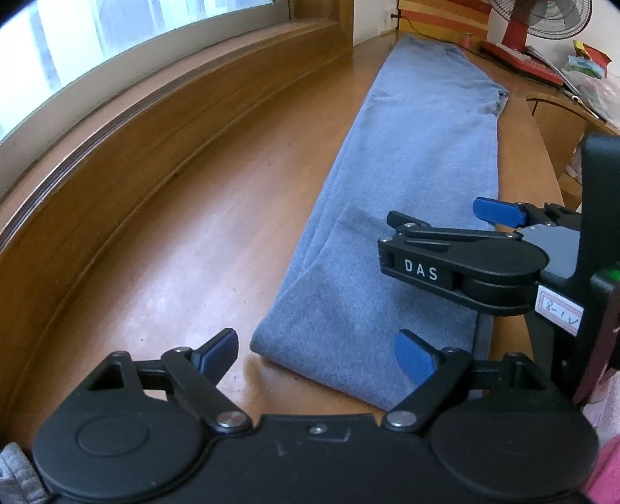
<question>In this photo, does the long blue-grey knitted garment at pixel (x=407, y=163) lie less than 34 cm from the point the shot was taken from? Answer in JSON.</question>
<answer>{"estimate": true}</answer>
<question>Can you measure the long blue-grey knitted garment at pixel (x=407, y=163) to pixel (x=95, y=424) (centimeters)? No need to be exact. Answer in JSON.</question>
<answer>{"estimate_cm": 29}</answer>
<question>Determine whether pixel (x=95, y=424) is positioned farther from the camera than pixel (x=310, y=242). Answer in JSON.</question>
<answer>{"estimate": false}</answer>
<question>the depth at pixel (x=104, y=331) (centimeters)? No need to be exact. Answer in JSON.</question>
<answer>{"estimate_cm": 17}</answer>
